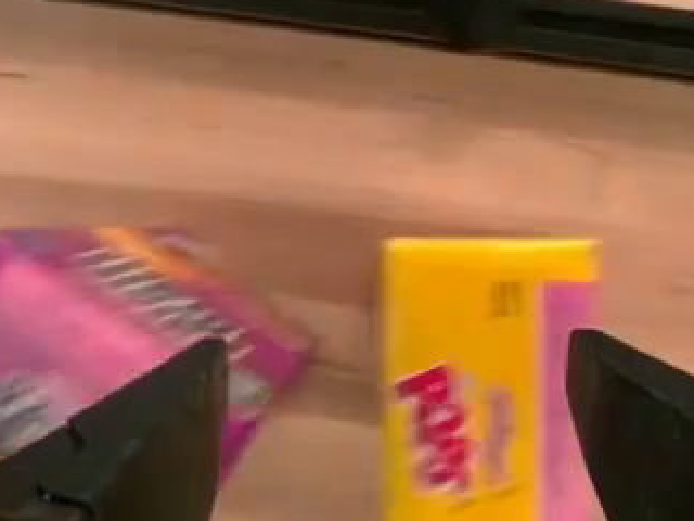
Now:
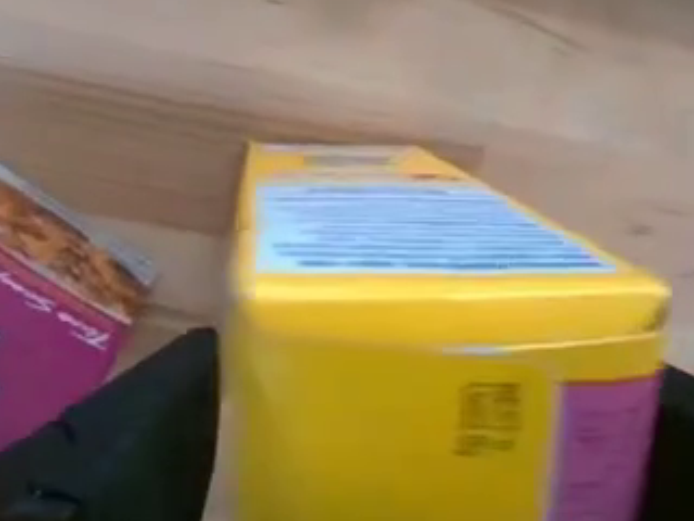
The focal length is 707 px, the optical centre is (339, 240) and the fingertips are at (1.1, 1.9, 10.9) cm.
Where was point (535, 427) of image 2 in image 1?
[531, 304]
